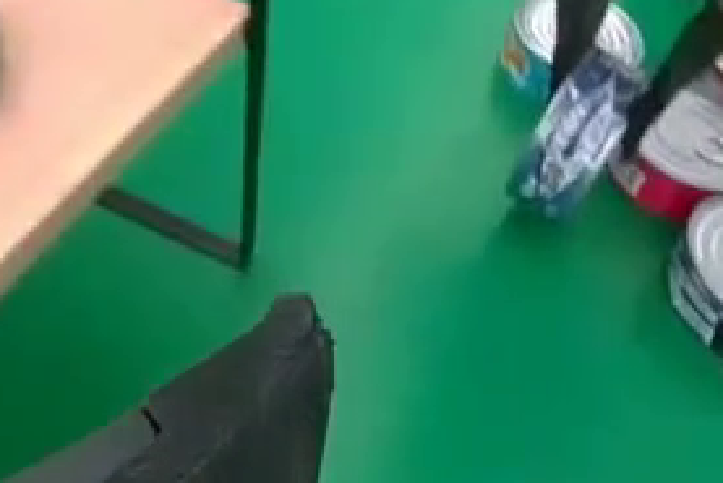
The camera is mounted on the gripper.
estimated width of the blue-labelled tin at (583, 124):
3.5 cm
the blue-labelled tin at (583, 124) real-world length:
8.0 cm
